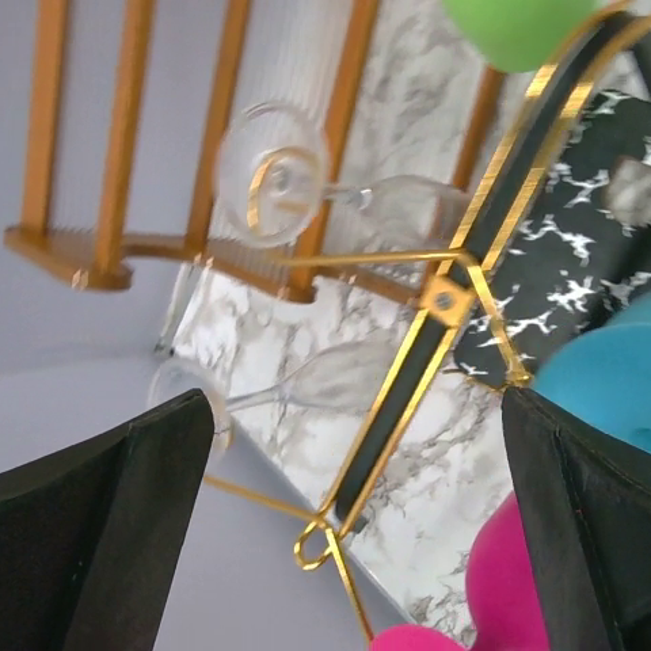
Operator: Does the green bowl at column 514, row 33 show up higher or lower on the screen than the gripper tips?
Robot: In the image, the green bowl at column 514, row 33 appears higher than the gripper tips.
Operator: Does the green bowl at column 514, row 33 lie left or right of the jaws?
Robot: From what I can see, right.
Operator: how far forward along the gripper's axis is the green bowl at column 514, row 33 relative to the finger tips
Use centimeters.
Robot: About 24 centimeters, forward only.
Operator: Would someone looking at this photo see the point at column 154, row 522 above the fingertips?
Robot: No.
